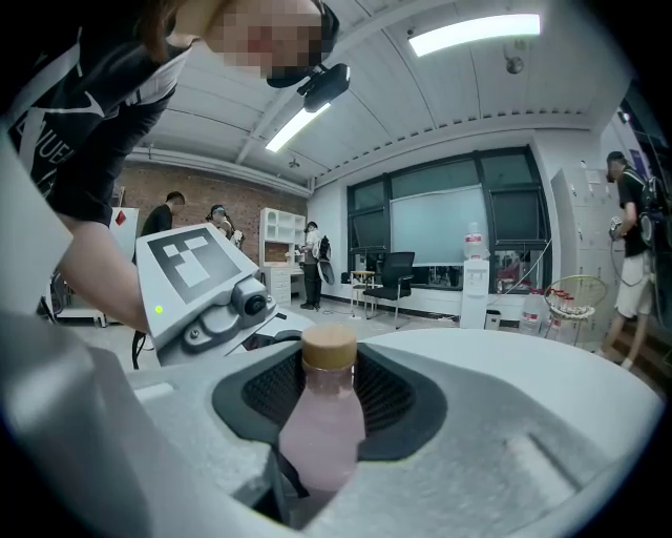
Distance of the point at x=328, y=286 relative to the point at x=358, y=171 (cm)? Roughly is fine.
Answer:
242 centimeters
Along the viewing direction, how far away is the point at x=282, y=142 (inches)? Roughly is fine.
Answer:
72 inches
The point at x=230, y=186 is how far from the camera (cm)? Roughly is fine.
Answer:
253 centimeters
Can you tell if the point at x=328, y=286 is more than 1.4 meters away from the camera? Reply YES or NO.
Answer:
YES
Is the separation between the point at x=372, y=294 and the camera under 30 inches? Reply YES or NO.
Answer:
NO
